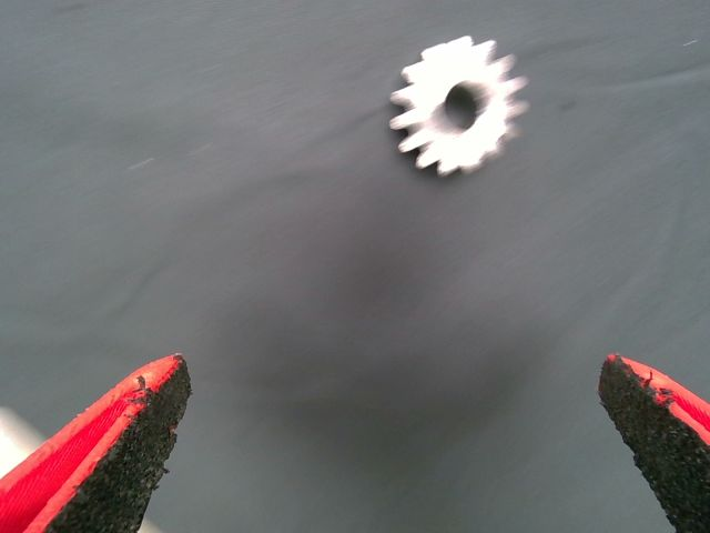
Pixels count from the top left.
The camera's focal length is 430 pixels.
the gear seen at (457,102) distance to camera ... 15.9 cm
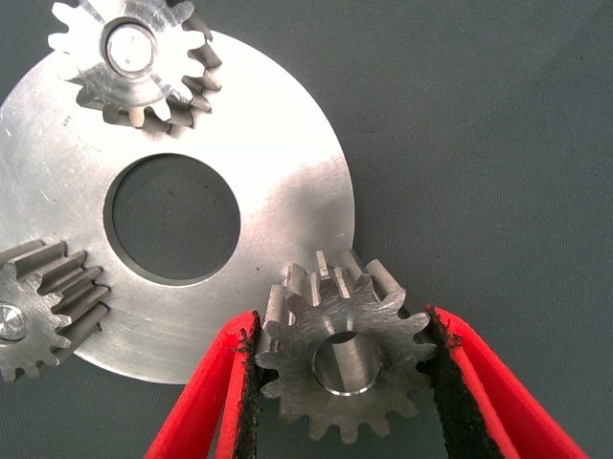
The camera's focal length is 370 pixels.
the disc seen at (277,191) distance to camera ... 13.5 cm
